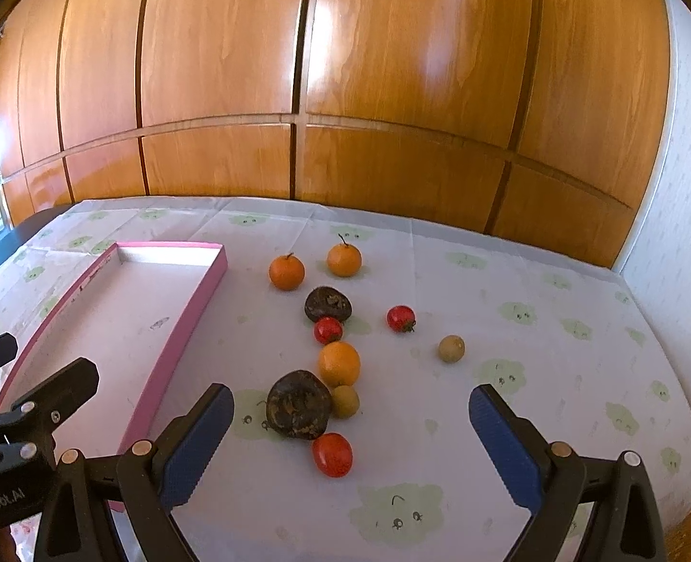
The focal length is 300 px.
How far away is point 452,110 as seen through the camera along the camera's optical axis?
16.37 inches

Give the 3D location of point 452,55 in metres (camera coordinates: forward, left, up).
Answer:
(0.357, -0.171, 0.373)

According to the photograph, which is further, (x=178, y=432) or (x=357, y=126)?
(x=357, y=126)

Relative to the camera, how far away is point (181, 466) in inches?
2.41

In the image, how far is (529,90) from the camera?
362mm

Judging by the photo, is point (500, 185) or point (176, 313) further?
point (500, 185)

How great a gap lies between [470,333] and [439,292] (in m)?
0.07

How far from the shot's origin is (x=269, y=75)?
16.33 inches

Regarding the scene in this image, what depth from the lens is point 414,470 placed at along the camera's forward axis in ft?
0.58

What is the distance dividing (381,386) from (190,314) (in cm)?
18.8

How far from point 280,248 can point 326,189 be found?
0.20 metres

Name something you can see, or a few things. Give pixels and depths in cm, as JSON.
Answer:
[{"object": "shallow pink-rimmed tray", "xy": [199, 300], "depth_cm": 27.0}, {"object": "dark wrinkled fruit", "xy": [328, 304], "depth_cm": 28.6}, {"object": "larger dark fruit", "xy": [299, 411], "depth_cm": 18.7}]

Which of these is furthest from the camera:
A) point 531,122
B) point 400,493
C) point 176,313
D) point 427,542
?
point 531,122

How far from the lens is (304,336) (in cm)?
27.5

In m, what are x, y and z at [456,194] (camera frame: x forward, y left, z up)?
(0.503, -0.204, 0.162)

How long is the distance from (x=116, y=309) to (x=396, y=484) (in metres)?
0.33

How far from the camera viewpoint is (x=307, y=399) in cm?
19.2

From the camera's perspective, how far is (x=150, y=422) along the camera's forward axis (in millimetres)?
172
